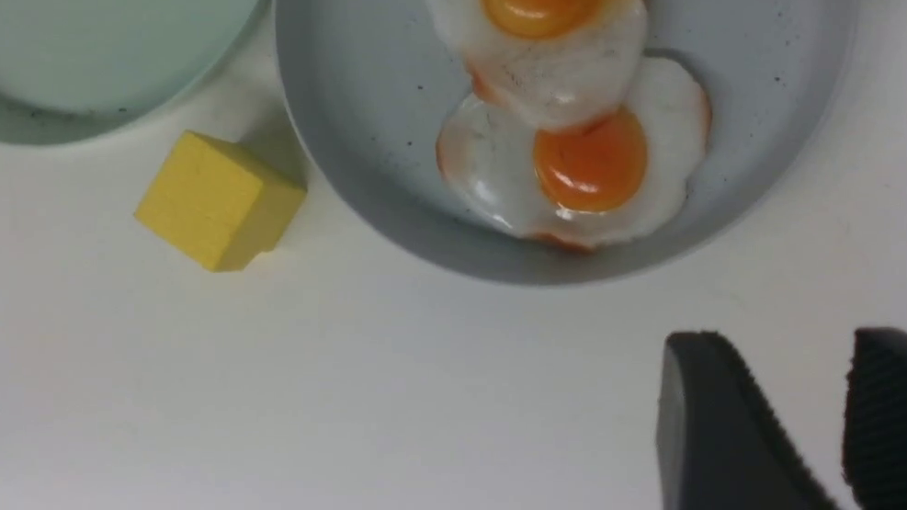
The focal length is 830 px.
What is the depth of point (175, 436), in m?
0.307
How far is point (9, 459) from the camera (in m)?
0.321
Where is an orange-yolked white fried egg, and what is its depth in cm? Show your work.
Location: (580, 189)
Opposite edges: (452, 189), (707, 135)
Apparent size = √((707 - 452)² + (189 - 135)²) = 261 px
Real size ≈ 8.6 cm
Depth = focal length · real size / apparent size = 830 · 8.6 / 261 = 27.3 cm
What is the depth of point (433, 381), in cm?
28.8
